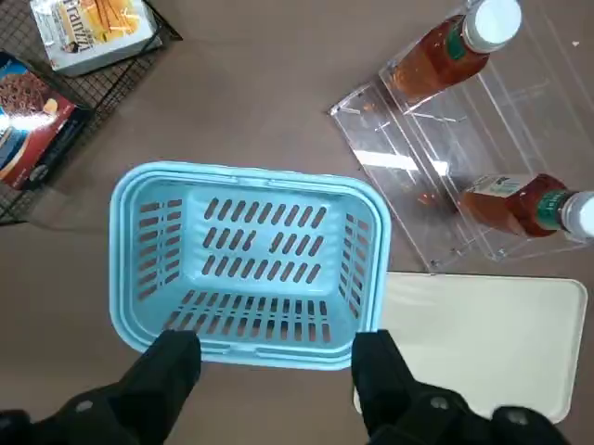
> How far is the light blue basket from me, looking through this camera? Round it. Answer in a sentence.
Its depth is about 0.60 m.
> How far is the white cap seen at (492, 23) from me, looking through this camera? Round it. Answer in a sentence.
Its depth is about 0.29 m.
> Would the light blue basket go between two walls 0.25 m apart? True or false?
False.
